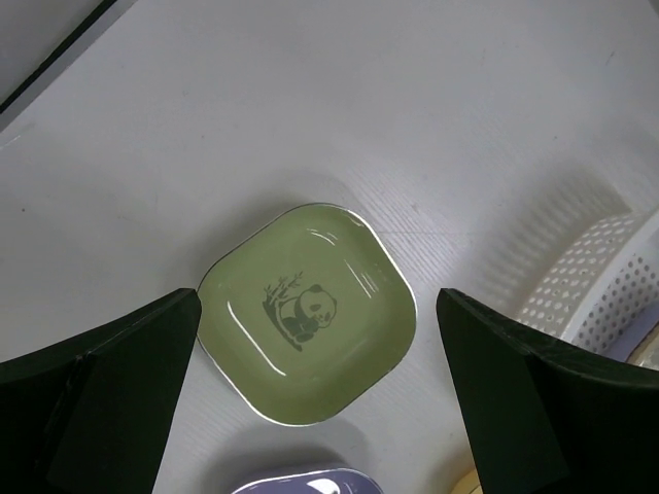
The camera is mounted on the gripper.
Looking at the gripper, is the green plate seen at (310, 309) off to its left or its right?
Answer:
left
Measured only along the gripper's pointing direction, how far away from the fingertips is the green plate seen at (310, 309), in inches? Number only.
Answer:
3.3
